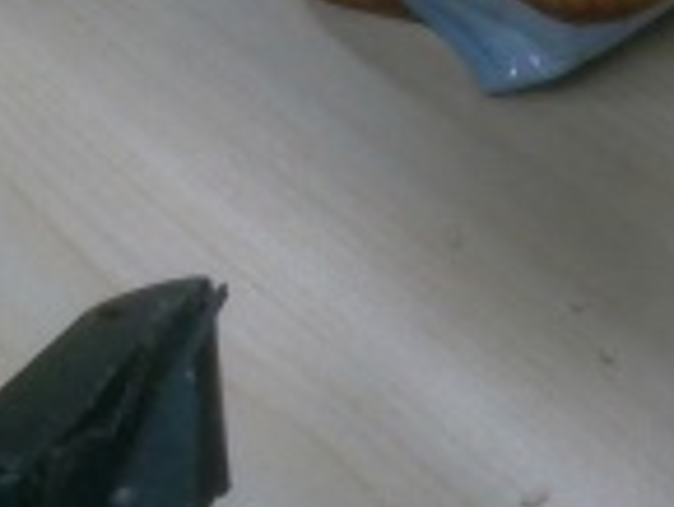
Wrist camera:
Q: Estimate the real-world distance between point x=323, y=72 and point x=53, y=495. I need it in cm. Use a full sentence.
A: From point x=323, y=72 to point x=53, y=495 it is 10.4 cm.
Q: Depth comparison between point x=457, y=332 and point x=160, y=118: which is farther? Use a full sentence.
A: Depth comparison of point x=457, y=332 and point x=160, y=118: the farther is point x=160, y=118.
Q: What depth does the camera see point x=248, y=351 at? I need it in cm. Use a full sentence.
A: The camera is separated from point x=248, y=351 by 13.7 cm.
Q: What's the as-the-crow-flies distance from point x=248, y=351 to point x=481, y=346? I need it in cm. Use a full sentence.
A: Point x=248, y=351 and point x=481, y=346 sit about 3.1 cm from each other.
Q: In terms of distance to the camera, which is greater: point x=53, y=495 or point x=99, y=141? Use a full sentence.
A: Of point x=53, y=495 and point x=99, y=141, the one with the larger depth is point x=99, y=141.
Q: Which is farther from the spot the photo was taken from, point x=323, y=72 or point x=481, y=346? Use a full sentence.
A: Between point x=481, y=346 and point x=323, y=72, the one that lies farther from the camera is point x=323, y=72.
